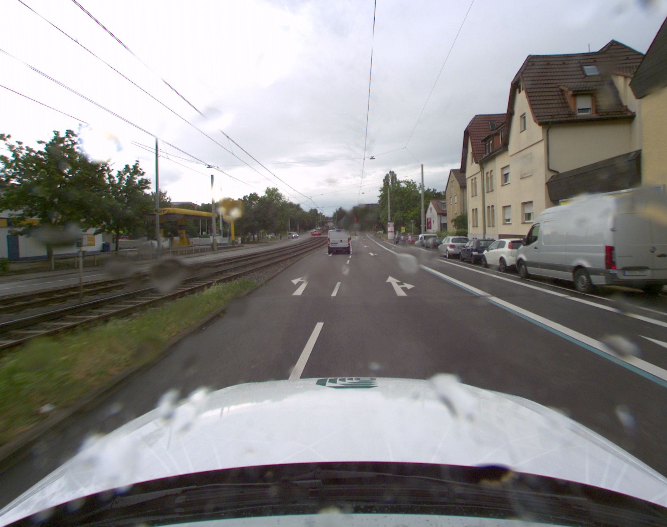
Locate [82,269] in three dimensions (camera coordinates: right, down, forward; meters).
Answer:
(-6.77, 0.15, 10.11)

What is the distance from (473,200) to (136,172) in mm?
32587

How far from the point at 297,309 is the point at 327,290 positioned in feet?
9.22

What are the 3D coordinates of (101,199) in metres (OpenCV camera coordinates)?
(-17.01, -4.67, 27.17)

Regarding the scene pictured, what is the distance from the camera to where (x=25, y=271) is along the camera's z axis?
75.7ft

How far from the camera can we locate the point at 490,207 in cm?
3369

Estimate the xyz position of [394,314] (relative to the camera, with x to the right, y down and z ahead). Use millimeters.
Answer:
(1233, 989, 7454)

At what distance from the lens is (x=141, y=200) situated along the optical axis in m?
31.3

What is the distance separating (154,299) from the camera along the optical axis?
939 cm

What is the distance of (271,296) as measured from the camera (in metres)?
9.84

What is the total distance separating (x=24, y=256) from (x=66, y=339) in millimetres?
32723

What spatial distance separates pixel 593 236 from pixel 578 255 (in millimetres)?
753

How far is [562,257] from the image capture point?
36.0 ft

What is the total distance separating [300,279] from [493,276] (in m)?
7.23

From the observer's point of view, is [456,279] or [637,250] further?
[456,279]

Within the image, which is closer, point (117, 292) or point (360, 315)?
point (360, 315)

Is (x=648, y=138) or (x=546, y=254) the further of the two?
(x=648, y=138)

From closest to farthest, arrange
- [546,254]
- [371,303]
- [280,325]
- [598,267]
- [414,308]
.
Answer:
[280,325] < [414,308] < [371,303] < [598,267] < [546,254]

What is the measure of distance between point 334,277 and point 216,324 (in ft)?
25.3

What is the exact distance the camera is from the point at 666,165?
13.6 m

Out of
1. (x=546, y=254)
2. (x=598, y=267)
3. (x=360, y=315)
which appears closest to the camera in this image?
(x=360, y=315)

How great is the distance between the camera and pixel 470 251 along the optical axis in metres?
21.5

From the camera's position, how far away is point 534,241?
41.6ft
